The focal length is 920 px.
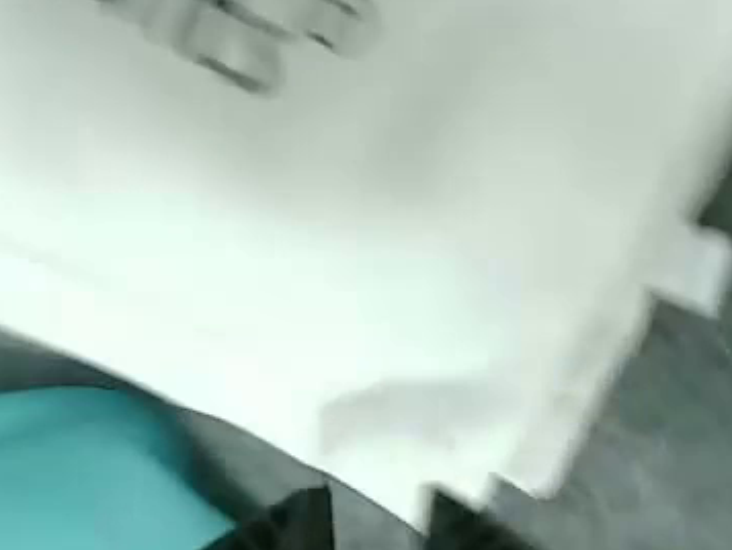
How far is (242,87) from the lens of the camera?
0.611 ft

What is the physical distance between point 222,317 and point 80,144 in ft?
0.15

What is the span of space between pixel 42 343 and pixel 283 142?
0.234 ft

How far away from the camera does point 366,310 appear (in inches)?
7.69

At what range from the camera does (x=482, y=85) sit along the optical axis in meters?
0.18

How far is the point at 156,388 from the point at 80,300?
0.082 feet

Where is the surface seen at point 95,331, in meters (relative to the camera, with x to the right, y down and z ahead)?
(-0.059, 0.012, 0.204)

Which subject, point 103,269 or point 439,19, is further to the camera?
point 103,269

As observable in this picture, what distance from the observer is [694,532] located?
0.667 ft

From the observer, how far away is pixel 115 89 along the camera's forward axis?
0.19 meters

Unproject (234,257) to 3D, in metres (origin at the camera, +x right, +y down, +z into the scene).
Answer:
(-0.028, -0.004, 0.196)

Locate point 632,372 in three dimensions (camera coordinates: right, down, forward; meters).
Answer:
(0.057, 0.021, 0.195)

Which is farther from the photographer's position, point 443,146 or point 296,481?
point 296,481

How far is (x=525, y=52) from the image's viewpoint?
7.07 inches

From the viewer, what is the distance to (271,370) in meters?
0.20

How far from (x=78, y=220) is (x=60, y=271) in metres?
0.01

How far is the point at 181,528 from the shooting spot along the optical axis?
194mm

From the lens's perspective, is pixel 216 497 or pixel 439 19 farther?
pixel 216 497

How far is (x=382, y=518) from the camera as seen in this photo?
21.0cm

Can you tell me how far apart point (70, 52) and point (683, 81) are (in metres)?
0.12

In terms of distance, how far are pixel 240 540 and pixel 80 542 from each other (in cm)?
9.3
